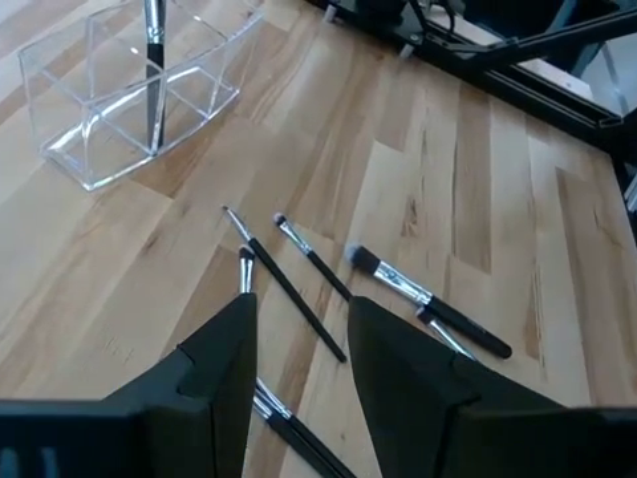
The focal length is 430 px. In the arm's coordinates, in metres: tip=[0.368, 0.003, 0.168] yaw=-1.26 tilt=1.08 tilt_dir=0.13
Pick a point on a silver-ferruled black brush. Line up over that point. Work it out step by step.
Silver-ferruled black brush: at (365, 260)
Going straight down, the gripper lands at: (198, 463)
Error right in the picture ≈ 0.108 m
Error up in the picture ≈ 0.143 m
Picture right, in the arm's axes = (cos(yaw), sin(yaw)) = (cos(-1.26), sin(-1.26)) = (0.306, -0.952)
Picture up, in the arm's axes = (-sin(yaw), cos(yaw)) = (0.952, 0.306)
Move = error right × picture right + error up × picture up = 0.108 × (0.306, -0.952) + 0.143 × (0.952, 0.306) = (0.169, -0.059) m
Target = tip + move = (0.368, 0.003) + (0.169, -0.059) = (0.537, -0.056) m
Length of the move = √(0.169² + (-0.059)²) = 0.179 m
Lined up before the move (within 0.02 m)? 0.179 ≥ 0.02, so no
